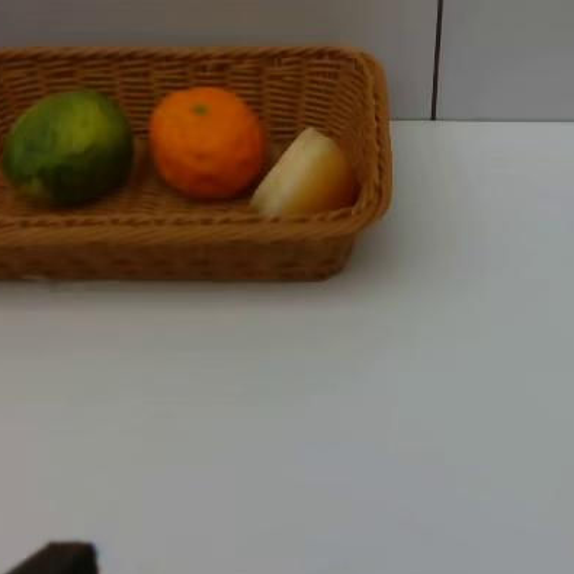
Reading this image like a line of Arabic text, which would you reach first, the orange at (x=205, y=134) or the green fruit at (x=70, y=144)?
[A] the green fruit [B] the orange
B
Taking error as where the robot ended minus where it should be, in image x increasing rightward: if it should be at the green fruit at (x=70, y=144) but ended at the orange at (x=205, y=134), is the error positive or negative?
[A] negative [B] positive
B
